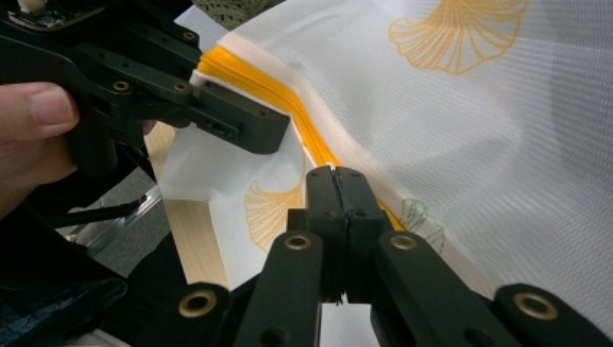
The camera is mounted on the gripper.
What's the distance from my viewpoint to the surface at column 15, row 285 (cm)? approx. 29.4 centimeters
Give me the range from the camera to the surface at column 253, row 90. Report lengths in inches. approx. 5.9 inches
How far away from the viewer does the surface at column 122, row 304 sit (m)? approx. 0.306 meters
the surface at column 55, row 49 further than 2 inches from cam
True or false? true
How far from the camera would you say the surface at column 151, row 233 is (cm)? approx. 122.2 centimeters
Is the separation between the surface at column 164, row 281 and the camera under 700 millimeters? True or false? true
